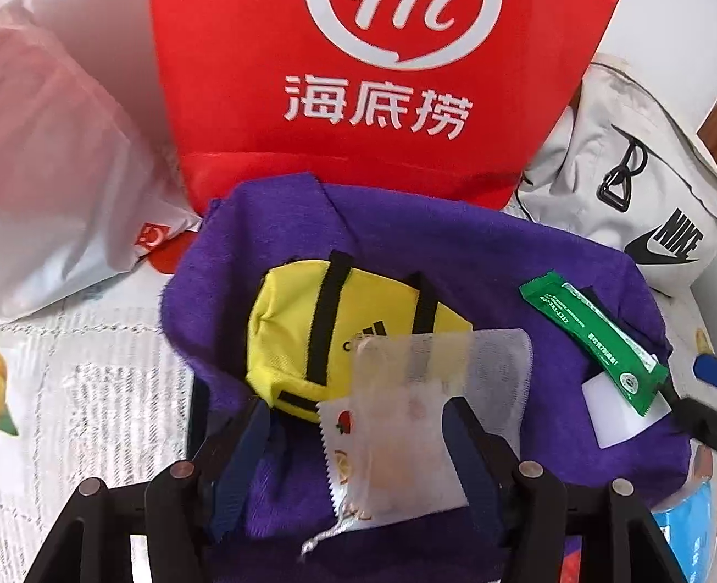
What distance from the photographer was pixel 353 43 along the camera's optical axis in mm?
122

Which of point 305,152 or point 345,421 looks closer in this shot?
point 345,421

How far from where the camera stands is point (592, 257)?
0.230 meters

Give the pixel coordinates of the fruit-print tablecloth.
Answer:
(49, 391)

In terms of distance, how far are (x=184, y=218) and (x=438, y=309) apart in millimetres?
170

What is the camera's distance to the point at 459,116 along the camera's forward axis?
0.524ft

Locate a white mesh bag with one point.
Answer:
(417, 429)

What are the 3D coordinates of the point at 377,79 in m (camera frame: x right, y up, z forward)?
(0.009, 0.103, 0.140)

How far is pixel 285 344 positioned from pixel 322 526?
0.275 feet

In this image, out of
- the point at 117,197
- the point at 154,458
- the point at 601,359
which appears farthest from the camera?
the point at 601,359

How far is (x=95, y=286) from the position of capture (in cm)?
16.8

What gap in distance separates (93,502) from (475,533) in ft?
0.522

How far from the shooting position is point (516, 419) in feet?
0.531

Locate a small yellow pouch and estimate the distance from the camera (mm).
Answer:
(329, 330), 152 mm

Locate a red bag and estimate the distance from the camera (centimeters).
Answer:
(384, 61), 13.1 centimeters

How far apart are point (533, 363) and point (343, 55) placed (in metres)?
0.206

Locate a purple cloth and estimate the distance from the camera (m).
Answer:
[450,264], 0.215 m

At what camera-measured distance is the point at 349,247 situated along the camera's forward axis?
18.4 centimetres

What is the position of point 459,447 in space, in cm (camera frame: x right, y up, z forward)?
(3.1, -4.7, 9.1)

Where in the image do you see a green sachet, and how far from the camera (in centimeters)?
(593, 341), 18.3 centimeters

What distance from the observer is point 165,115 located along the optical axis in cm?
15.5

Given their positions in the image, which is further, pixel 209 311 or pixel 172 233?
pixel 172 233

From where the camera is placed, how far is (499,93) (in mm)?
146
